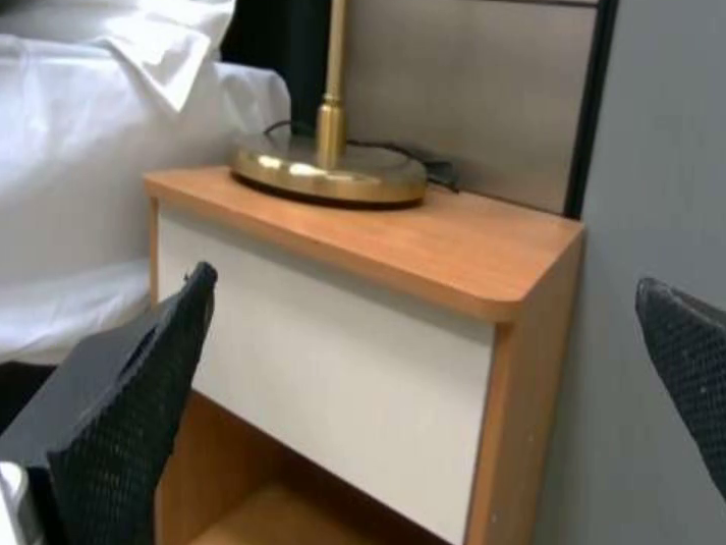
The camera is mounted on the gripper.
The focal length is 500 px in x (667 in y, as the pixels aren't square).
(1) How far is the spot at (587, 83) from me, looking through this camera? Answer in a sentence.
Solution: It's roughly 541 mm from the lens.
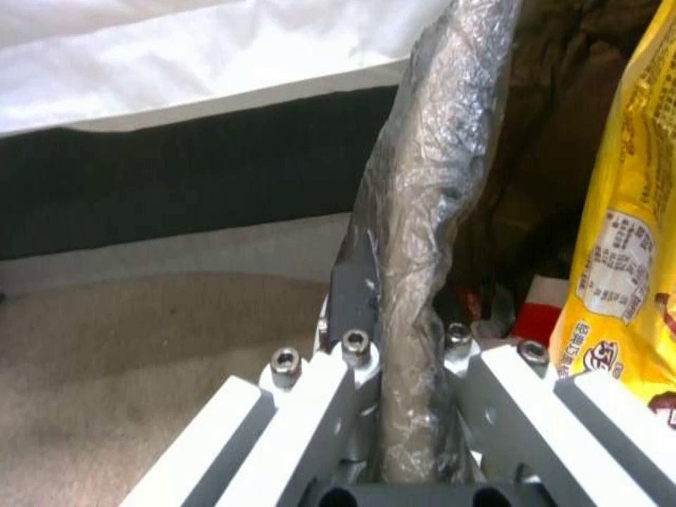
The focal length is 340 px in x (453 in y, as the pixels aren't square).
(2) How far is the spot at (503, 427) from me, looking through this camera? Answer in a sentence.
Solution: It's roughly 73 mm from the lens.
